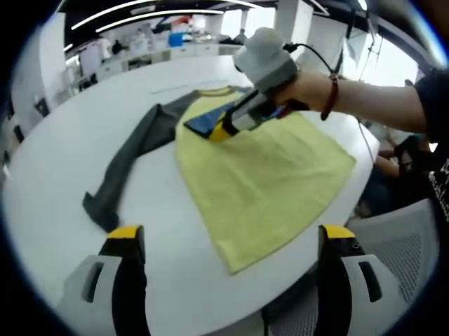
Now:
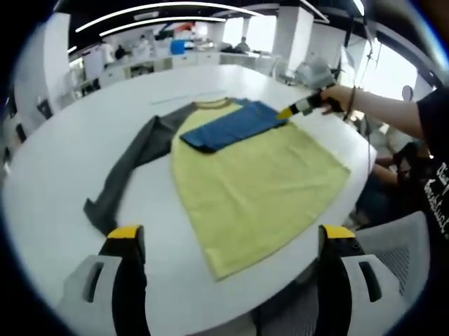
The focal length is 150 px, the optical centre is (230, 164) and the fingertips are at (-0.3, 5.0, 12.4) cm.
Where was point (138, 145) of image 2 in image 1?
[140, 134]
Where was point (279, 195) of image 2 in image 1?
[289, 183]
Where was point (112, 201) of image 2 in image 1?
[113, 193]
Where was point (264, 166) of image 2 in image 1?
[272, 153]
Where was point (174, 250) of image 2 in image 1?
[182, 242]
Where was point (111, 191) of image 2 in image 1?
[111, 183]
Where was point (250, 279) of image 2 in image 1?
[265, 271]
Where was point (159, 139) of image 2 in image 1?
[162, 127]
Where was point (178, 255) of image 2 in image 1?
[187, 247]
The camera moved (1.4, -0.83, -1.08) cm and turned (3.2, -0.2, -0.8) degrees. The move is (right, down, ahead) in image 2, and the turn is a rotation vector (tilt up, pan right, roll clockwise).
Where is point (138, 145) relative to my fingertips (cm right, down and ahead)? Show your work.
Same point in image 1: (140, 134)
Lens distortion: too large to triangulate
Estimated depth ≈ 26.5 cm
Right of the camera ≈ -18.9 cm
Down from the camera ≈ -3.9 cm
From the fingertips = (right, down, depth) − fingertips = (-18.9, -3.9, 26.5) − (-0.3, 5.0, 12.4) = (-18.6, -8.9, 14.1) cm
If I closed now, would that point be between the fingertips? no
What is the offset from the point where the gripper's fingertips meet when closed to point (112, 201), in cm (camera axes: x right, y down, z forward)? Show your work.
Same point in image 1: (113, 193)
Lens distortion: too large to triangulate
Estimated depth ≈ 17.9 cm
Right of the camera ≈ -18.8 cm
Down from the camera ≈ 5.9 cm
From the fingertips = (right, down, depth) − fingertips = (-18.8, 5.9, 17.9) − (-0.3, 5.0, 12.4) = (-18.5, 0.9, 5.5) cm
If I closed now, would that point be between the fingertips? no
